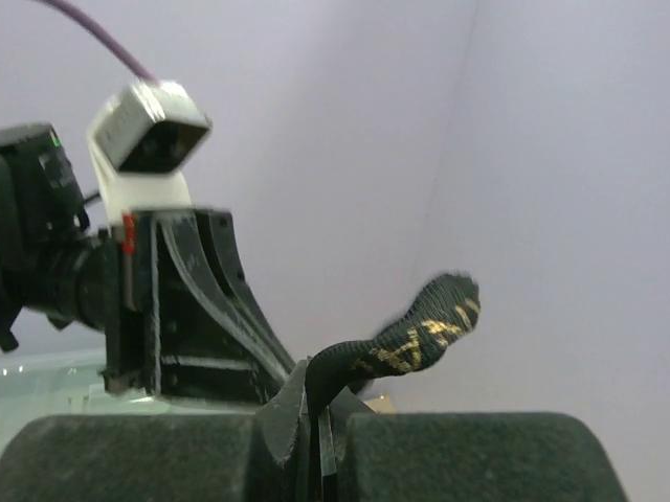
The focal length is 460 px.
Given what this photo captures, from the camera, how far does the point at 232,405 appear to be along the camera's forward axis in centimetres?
23.2

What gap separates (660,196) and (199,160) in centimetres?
52.9

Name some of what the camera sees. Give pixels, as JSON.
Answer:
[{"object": "ribbon", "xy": [408, 337]}]

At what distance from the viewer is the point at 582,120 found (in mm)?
507

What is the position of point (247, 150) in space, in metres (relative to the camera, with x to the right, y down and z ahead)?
(-0.122, -0.140, 0.631)

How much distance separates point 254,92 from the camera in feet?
1.97

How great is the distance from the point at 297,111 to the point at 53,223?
1.413ft

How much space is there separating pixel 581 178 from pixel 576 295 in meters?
0.13

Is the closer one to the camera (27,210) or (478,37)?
(27,210)

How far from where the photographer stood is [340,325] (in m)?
0.84

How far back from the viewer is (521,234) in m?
0.60

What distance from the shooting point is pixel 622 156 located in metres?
0.47

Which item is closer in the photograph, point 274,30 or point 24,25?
point 24,25

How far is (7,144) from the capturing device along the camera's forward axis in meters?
0.23

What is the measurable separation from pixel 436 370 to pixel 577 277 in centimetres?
33.7

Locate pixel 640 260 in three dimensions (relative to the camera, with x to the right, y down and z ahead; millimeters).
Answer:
(304, 10, 458)

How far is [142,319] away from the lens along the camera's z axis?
0.23m

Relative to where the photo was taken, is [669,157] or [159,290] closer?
[159,290]
